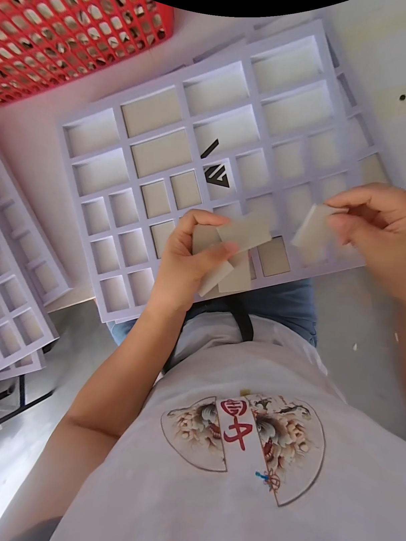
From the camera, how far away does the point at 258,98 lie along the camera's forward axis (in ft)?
1.041

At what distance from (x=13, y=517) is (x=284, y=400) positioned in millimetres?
265

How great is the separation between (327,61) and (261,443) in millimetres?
470

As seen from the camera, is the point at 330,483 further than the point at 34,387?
No

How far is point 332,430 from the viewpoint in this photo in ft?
0.548

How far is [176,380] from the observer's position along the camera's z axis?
0.897 ft

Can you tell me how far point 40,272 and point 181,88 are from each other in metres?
0.393

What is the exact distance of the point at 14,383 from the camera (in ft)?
4.296

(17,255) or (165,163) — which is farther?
(17,255)

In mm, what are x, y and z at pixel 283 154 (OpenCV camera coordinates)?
(119, -171, 320)

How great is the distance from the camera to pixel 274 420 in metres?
0.177

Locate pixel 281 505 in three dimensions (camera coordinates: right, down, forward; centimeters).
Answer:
(5.1, 15.1, 14.0)

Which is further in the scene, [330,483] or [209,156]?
[209,156]

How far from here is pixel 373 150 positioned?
1.060 ft

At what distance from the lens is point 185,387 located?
25.4 cm

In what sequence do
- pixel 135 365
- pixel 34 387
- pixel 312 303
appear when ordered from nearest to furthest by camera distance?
pixel 135 365, pixel 312 303, pixel 34 387

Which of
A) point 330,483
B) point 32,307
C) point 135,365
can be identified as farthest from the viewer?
point 32,307

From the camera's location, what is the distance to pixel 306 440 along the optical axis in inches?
6.30

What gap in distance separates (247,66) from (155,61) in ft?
0.590

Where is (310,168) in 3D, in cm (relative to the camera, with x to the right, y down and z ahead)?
(15.7, -14.8, 31.6)

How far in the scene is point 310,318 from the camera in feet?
1.411

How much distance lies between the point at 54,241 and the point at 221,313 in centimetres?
32.2

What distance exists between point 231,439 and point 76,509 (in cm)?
11.1
